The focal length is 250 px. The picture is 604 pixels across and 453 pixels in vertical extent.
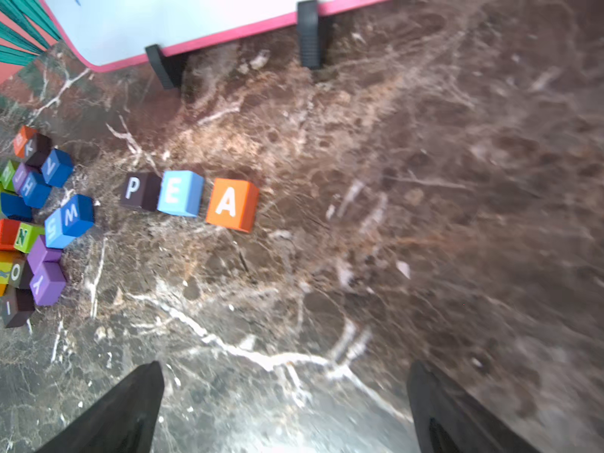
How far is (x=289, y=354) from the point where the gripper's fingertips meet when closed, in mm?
59

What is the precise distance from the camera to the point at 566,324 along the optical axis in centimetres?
11.3

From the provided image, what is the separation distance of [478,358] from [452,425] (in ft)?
0.199

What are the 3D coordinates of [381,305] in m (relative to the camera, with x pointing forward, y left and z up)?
(0.138, -0.041, -0.039)

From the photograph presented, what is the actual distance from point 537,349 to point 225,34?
0.811 ft

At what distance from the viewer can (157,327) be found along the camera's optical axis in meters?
0.190

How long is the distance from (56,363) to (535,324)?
37.0 centimetres

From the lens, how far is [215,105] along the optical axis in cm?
20.9

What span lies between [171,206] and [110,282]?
105 mm

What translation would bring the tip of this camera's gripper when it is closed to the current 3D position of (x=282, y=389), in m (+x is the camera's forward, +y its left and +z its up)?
(0.054, 0.004, -0.037)

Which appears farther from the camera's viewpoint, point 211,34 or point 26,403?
point 26,403

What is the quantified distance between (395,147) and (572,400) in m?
0.126

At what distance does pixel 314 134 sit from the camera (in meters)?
0.171

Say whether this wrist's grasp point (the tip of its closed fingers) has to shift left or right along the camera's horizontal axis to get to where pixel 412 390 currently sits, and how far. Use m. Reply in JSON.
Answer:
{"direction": "right", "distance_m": 0.047}

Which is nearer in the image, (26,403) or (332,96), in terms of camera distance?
(332,96)

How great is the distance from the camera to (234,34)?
0.183 meters

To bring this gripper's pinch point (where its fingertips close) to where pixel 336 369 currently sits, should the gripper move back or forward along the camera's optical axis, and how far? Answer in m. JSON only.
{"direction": "forward", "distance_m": 0.046}

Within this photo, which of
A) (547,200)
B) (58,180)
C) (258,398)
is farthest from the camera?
(58,180)

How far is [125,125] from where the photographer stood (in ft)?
0.830

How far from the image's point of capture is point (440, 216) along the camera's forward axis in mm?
136

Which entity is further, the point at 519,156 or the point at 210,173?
the point at 210,173

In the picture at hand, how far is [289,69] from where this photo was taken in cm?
18.8

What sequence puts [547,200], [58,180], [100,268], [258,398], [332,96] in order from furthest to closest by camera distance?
[58,180] → [100,268] → [332,96] → [258,398] → [547,200]

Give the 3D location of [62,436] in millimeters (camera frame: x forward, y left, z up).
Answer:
(55, 58, -47)

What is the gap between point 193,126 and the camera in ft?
0.706

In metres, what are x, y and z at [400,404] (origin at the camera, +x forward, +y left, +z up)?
(0.126, -0.047, -0.081)

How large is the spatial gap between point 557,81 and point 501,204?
59mm
